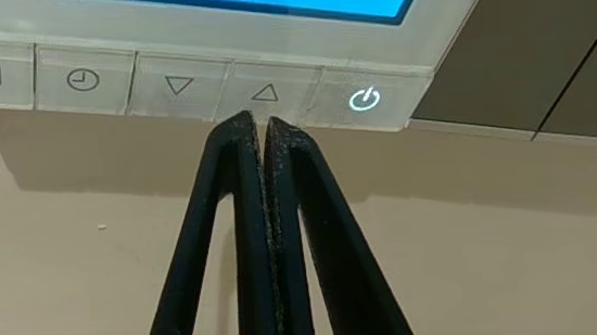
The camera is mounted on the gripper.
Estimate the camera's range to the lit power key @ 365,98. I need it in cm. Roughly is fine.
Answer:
13 cm
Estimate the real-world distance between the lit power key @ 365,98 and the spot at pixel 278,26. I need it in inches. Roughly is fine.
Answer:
1 in
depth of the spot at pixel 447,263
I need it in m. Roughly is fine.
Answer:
0.22 m
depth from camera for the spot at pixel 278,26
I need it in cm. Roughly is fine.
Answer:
12 cm
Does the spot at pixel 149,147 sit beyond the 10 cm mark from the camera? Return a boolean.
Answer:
true
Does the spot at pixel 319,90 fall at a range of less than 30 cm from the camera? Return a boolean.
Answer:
true
